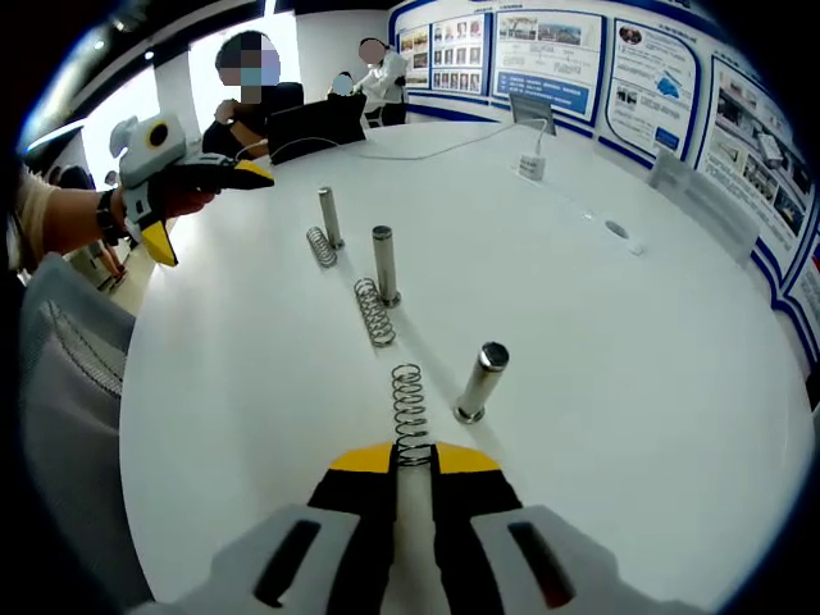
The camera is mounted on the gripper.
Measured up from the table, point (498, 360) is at 5.7 cm.
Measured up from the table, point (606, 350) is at 0.0 cm.
